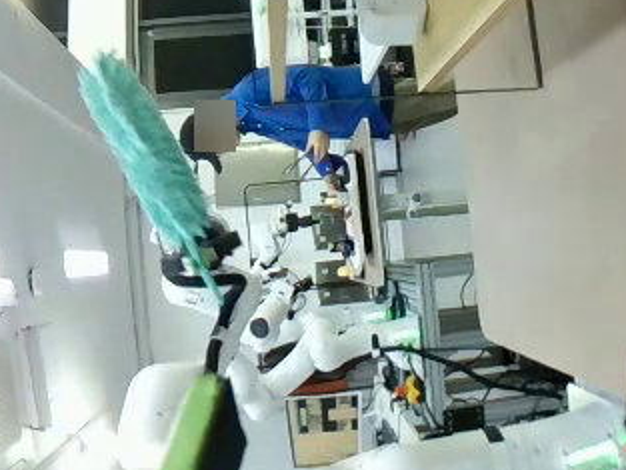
For the log: distance between the duster at (149, 167) and the point at (311, 343)? (in meters) A rough figure will do. Answer in a sentence. Answer: They're about 1.5m apart.
For the log: distance between the point at (511, 343) and the point at (147, 175)? (in meters) A rough figure will do. Answer in a sentence. Answer: They're about 0.6m apart.
For the log: distance between the point at (87, 303) and the point at (31, 341)? (in meters) A rough figure will do. Answer in a sentence. Answer: They're about 1.1m apart.
For the log: distance between the point at (415, 15) and the point at (183, 345)? (in meters) A rough figure will do. Answer in a sentence. Answer: They're about 5.3m apart.
what is distance of the duster at (149, 167) to the camera
(in meters) A rough figure will do. Answer in a sentence. Answer: The duster at (149, 167) sits about 0.9m away.
what is distance of the point at (183, 345) to the camera
(in meters) A rough figure will do. Answer in a sentence. Answer: The depth is 5.8m.
